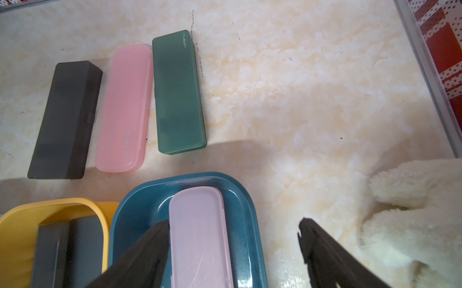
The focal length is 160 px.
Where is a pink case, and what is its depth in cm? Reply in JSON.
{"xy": [121, 146], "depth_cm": 26.5}
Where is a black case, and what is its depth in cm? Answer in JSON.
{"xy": [58, 161], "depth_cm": 26.1}
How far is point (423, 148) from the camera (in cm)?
23.2
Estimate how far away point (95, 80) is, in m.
0.307
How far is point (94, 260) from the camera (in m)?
0.213
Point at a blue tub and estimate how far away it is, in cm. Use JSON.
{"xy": [143, 207], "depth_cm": 22.0}
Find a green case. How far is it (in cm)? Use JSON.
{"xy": [177, 93], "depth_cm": 26.7}
